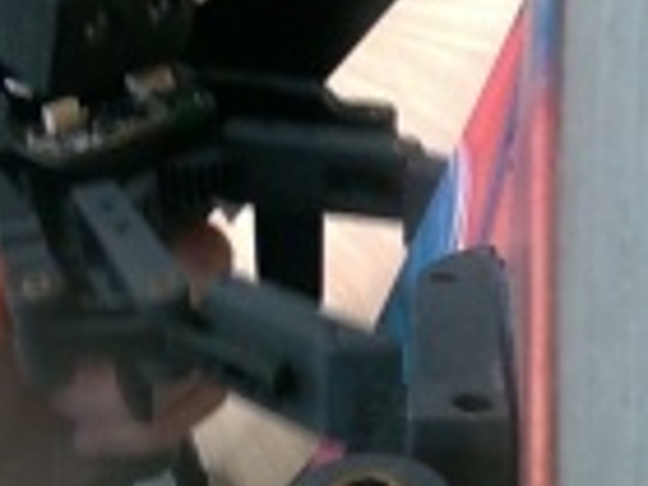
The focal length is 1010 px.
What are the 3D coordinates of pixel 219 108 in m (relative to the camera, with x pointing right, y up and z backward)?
(-0.025, 0.034, -0.260)

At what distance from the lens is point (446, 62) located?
45.6 cm

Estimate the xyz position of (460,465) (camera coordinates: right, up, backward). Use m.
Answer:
(0.011, -0.017, -0.076)

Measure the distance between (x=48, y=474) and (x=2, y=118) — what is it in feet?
0.373

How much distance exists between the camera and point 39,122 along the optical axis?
0.786 ft

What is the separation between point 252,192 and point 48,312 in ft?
0.235

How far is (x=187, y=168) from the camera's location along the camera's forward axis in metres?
0.247

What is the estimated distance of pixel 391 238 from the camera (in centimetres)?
39.1

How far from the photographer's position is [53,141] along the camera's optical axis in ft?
0.772

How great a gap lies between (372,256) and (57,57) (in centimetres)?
18.5

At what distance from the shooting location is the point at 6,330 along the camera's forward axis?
24.7cm

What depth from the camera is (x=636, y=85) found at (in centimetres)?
6.1

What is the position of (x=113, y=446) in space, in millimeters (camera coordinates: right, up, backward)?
(-59, -58, -294)

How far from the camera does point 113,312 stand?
196 mm

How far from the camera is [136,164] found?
24.2 centimetres

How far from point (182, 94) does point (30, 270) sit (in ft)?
0.237
